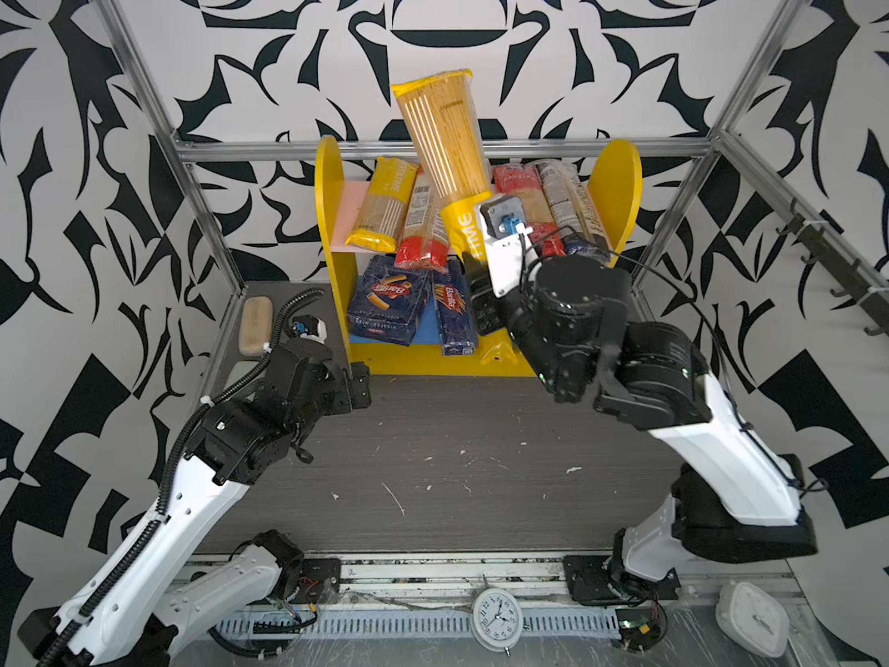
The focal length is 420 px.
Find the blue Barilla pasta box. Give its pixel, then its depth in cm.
(386, 300), 91.3 cm
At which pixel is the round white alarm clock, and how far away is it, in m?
(497, 620), 0.683 m
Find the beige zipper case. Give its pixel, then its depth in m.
(255, 318), 1.094 m
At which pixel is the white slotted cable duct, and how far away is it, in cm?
(431, 624), 71.2 cm
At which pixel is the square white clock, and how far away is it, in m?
(759, 625), 0.683 m
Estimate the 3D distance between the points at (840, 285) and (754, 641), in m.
0.567
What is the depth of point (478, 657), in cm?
68.3
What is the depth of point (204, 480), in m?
0.413
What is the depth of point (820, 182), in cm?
71.2
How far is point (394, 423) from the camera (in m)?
0.988
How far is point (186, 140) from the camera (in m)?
0.937
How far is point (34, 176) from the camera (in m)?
0.614
